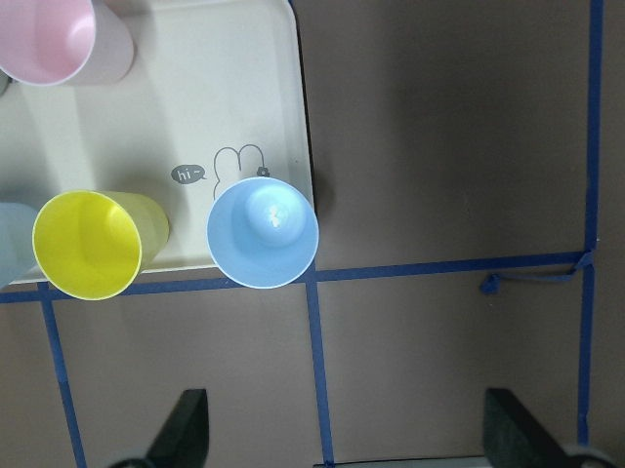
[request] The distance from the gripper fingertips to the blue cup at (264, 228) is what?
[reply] Around 0.240 metres
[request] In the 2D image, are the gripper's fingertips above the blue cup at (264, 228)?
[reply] No
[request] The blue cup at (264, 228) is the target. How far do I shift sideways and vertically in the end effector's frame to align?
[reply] 0.057 metres left, 0.038 metres up
